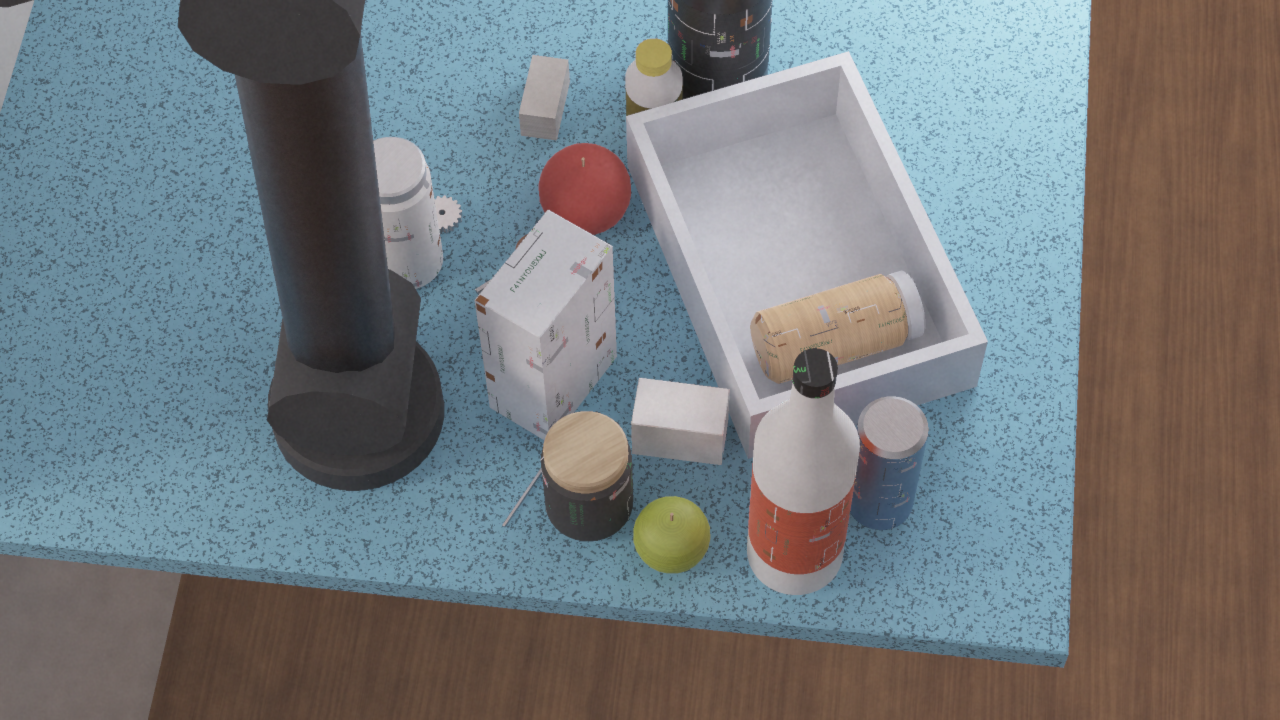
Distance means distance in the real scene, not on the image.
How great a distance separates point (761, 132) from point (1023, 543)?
0.435 metres

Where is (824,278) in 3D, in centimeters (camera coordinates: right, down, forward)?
(15.5, -6.8, 198.4)

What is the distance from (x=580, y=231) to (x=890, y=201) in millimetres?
310

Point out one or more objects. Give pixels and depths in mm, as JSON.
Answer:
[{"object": "jar", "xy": [587, 476], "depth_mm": 1788}, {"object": "bottle", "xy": [802, 482], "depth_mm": 1681}]

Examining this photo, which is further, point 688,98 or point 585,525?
point 688,98

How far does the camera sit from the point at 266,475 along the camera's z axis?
6.245 feet

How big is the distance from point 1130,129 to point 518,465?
1526 mm

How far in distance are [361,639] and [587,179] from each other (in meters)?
1.040

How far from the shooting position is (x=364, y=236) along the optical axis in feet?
5.370

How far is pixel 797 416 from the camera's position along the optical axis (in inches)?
64.62

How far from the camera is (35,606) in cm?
231.6

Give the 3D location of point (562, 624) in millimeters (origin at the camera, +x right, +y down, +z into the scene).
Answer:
(-93, 317, 2834)

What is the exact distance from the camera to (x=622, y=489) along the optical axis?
1.814m

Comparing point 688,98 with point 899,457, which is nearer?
point 899,457

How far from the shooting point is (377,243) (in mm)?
1669

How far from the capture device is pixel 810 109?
6.707 ft

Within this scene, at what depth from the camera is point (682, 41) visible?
198.3 centimetres

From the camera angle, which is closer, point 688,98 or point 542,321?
point 542,321
